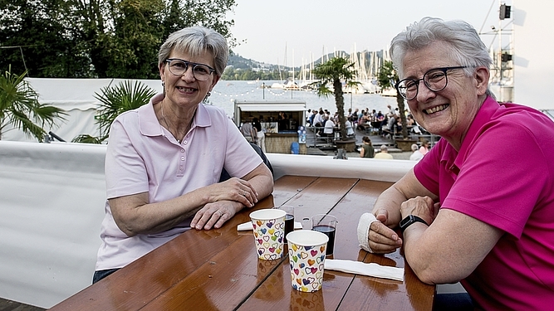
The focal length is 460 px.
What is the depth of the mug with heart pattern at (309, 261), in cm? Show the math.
Endpoints: (306, 230), (306, 292)
True size: about 15.0 cm
Size in pixels = 292 - 230 = 62 px
Depth = focal length * true size / size in pixels = 460 * 15.0 / 62 = 111.3 cm
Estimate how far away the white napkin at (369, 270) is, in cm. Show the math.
Endpoints: (324, 262), (404, 275)
True size: about 21.9 cm
Size in pixels = sqrt((404 - 324)^2 + (275 - 262)^2) = 81 px
Depth = focal length * true size / size in pixels = 460 * 21.9 / 81 = 124.4 cm
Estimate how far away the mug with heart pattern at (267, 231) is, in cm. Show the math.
Endpoints: (267, 208), (267, 260)
True size: about 15.0 cm
Size in pixels = 260 - 208 = 52 px
Depth = focal length * true size / size in pixels = 460 * 15.0 / 52 = 132.7 cm
